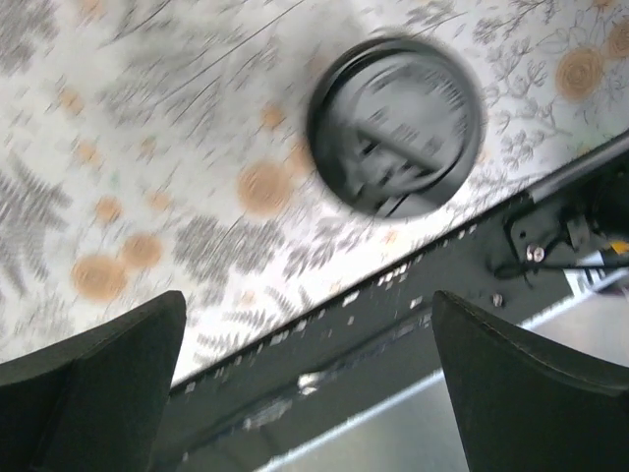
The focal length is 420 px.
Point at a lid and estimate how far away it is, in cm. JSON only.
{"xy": [393, 127], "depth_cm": 19.5}
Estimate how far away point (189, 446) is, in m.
0.393
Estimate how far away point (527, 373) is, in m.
0.084
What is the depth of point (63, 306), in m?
0.330
